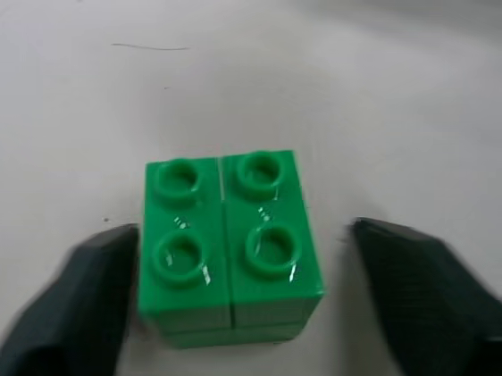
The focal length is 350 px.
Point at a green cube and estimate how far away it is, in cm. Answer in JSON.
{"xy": [183, 279], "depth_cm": 6.7}
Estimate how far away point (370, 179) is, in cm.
10.8
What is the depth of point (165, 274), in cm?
6.7
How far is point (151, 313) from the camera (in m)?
0.068
